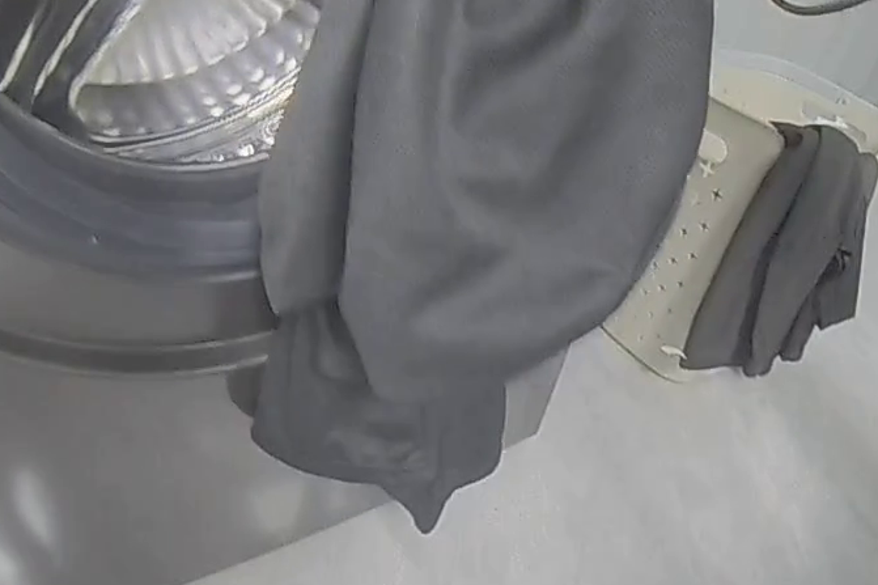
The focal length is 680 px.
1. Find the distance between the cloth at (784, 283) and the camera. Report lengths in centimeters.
67.5 centimeters
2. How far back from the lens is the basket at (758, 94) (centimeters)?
98.7 centimeters
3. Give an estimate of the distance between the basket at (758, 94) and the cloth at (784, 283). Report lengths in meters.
0.442 meters
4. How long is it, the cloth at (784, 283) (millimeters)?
274 millimeters
